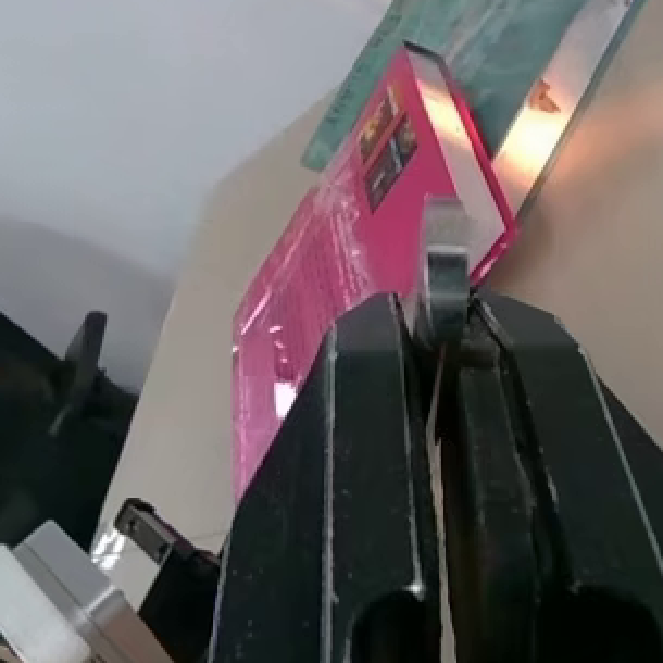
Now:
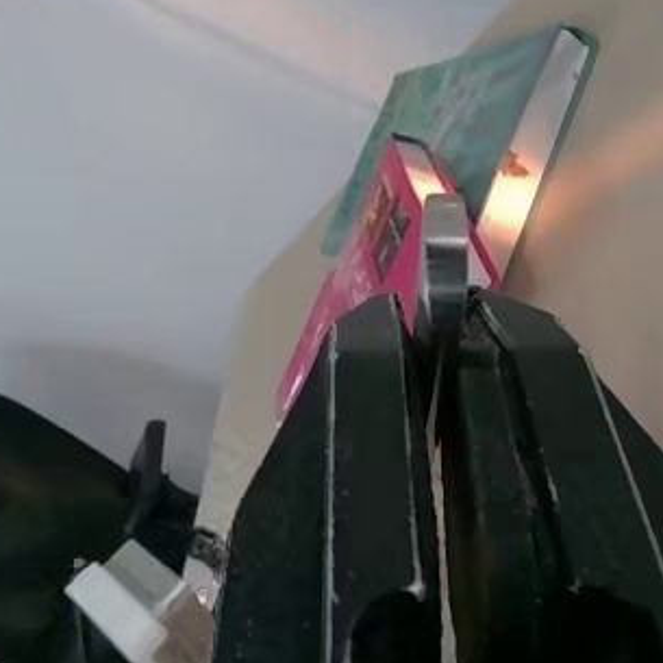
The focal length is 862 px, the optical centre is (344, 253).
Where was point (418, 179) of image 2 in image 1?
[429, 97]
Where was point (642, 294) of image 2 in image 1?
out of view
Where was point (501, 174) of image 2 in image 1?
[527, 107]
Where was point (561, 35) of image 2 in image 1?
out of view
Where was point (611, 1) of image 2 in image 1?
out of view
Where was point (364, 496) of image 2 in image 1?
on the gripper
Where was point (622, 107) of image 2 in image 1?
out of view
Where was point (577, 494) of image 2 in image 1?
on the gripper
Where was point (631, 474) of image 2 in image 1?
on the gripper
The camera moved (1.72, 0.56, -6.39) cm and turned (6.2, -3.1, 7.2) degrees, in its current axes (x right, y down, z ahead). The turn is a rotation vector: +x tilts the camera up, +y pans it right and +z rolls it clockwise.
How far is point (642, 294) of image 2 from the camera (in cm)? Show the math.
Match in image 1: out of view, so can't triangulate
Depth by eye ≈ 38.1 cm
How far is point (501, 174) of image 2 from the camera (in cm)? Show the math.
Match in image 1: (527, 107)
Lens distortion: small
Corrected for the turn = (527, 107) rotated by (-6.2, 3.1, -7.2) degrees = (559, 176)
Disparity in x = 559 − 501 = 58 px
Pixels from centre = 559 − 344 = 215 px
Depth = (focal length × move right − pixels from centre × move ahead) ÷ disparity = (862 × 1.72 − 215 × (-6.39)) ÷ 58 = (1482.64 − (-1373.85)) ÷ 58 = 2856.49 ÷ 58 = 49.2 cm
